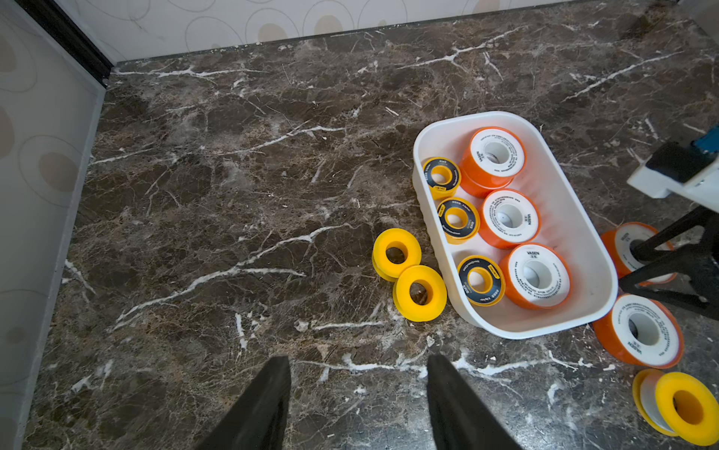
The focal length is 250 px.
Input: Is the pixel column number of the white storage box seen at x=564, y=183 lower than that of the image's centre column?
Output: no
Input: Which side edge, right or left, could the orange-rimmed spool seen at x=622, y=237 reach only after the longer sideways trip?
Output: left
